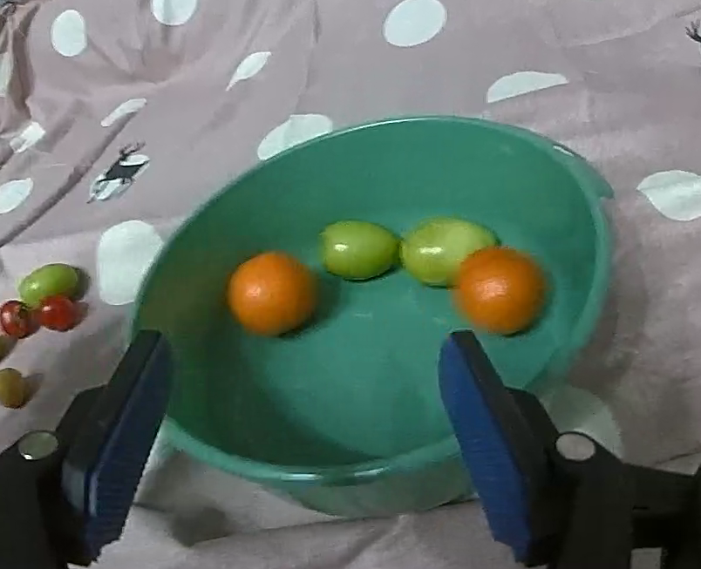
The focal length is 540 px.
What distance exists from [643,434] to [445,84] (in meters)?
0.344

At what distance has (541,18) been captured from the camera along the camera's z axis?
0.453 metres

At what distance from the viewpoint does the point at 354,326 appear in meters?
0.288

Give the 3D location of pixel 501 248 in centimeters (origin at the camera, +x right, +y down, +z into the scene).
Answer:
(7.2, -1.6, 24.6)

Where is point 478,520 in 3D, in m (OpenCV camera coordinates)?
(0.051, 0.095, 0.194)

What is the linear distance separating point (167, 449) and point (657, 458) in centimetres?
21.6

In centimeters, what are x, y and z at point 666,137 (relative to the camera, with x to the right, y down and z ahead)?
(22.1, -9.2, 31.3)

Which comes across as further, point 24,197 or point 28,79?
point 28,79

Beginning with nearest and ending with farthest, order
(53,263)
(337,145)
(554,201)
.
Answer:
(554,201)
(337,145)
(53,263)

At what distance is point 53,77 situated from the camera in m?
0.672

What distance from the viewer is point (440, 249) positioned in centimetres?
27.6

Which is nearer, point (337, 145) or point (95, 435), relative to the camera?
point (95, 435)

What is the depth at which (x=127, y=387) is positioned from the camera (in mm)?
94

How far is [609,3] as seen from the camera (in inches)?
16.51

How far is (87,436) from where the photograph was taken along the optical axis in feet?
0.259

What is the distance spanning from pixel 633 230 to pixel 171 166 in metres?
0.408

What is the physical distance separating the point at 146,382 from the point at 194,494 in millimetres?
149

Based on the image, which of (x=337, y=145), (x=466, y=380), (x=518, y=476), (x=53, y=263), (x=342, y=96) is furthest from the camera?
(x=342, y=96)

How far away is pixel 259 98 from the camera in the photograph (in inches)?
20.54

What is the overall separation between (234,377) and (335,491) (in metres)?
0.127

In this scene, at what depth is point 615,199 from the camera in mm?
287

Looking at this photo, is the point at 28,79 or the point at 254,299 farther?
the point at 28,79

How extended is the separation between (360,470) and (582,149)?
10.86 inches
